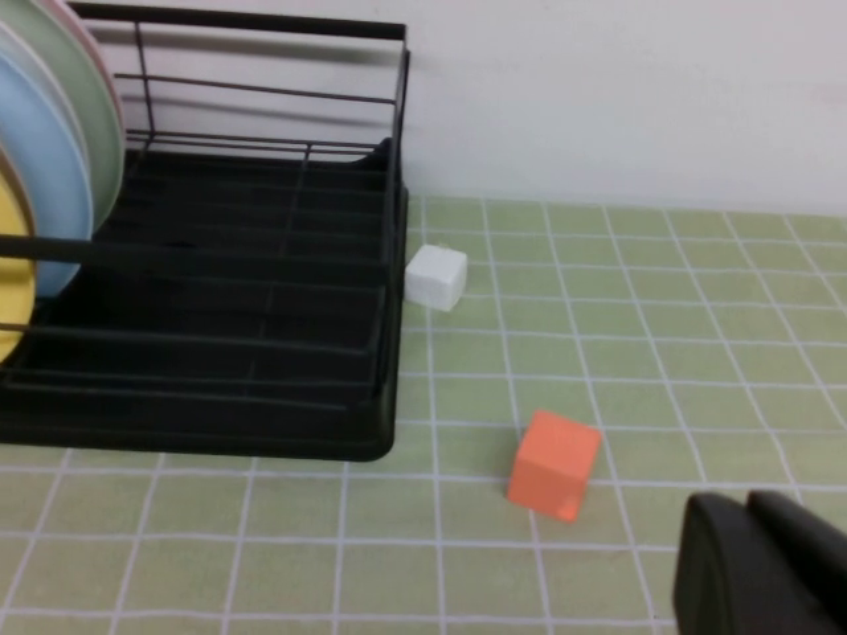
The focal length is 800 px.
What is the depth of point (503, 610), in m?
0.40
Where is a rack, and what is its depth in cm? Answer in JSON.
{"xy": [238, 21], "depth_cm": 62.1}
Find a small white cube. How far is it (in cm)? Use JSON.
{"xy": [436, 277], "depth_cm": 56.1}
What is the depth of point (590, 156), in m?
0.71
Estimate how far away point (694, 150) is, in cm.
70.9
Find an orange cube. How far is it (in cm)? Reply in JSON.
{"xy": [555, 465], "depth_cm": 41.4}
